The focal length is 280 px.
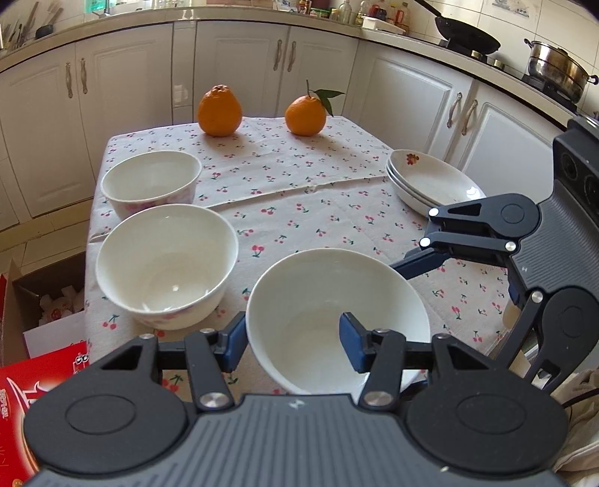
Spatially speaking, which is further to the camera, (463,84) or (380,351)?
(463,84)

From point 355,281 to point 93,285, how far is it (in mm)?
234

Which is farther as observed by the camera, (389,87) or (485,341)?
(389,87)

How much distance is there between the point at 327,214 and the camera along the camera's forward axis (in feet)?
1.13

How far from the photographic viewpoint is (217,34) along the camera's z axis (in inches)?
30.89

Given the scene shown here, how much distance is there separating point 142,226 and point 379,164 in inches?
16.59

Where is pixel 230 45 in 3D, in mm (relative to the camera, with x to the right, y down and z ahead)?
(-259, -796, 843)

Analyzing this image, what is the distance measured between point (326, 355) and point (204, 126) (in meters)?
0.43

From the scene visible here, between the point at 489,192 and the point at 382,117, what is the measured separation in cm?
58.8

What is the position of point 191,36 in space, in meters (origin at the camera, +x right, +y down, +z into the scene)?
(-0.386, -0.790, 0.744)

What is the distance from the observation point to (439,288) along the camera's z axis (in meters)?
0.28

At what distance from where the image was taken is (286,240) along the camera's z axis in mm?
299

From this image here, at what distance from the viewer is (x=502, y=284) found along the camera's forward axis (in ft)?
1.00

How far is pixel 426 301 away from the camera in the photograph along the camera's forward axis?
10.35 inches

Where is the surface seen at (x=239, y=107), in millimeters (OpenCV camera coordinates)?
(-102, -255, 442)

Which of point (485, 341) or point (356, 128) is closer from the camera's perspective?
point (485, 341)

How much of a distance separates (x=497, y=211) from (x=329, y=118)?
57.8cm

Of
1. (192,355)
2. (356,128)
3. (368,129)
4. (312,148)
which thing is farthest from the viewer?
(368,129)

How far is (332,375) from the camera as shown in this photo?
0.528 ft

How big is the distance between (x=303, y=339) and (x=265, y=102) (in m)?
1.18

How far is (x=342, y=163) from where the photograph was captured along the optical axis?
0.46 metres

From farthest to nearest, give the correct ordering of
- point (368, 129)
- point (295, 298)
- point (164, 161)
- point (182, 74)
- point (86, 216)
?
point (368, 129), point (86, 216), point (182, 74), point (164, 161), point (295, 298)

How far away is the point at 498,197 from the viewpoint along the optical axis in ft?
0.52
